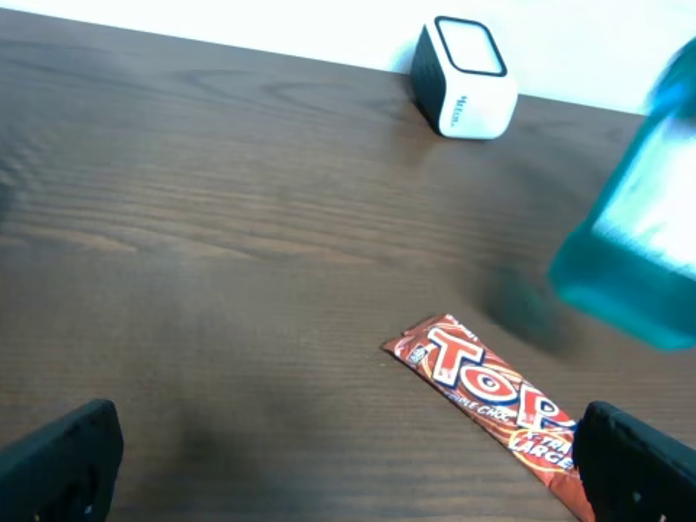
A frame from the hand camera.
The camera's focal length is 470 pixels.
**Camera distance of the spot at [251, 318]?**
About 28.4 cm

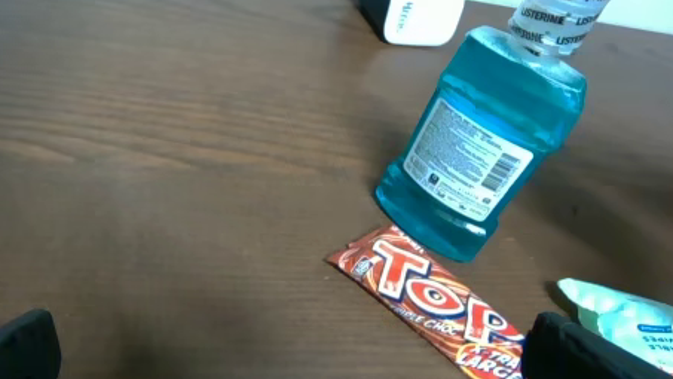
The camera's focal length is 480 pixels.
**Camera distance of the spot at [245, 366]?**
About 23.1 cm

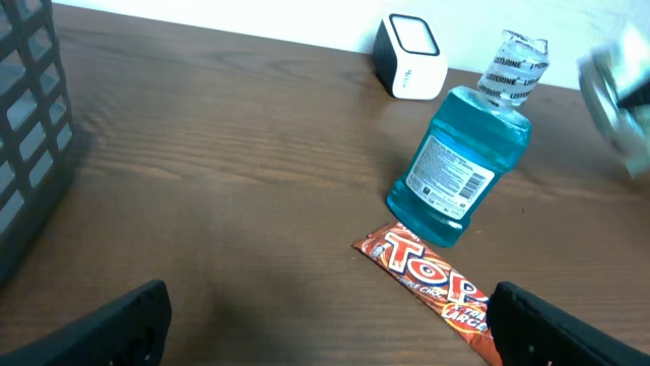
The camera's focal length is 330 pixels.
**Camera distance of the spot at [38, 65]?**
About 19.3 cm

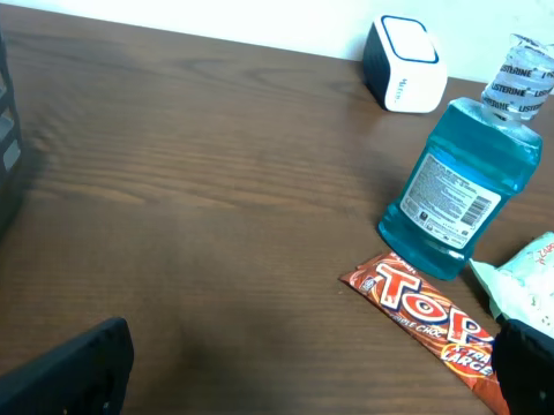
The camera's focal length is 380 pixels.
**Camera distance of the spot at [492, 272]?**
About 27.6 cm

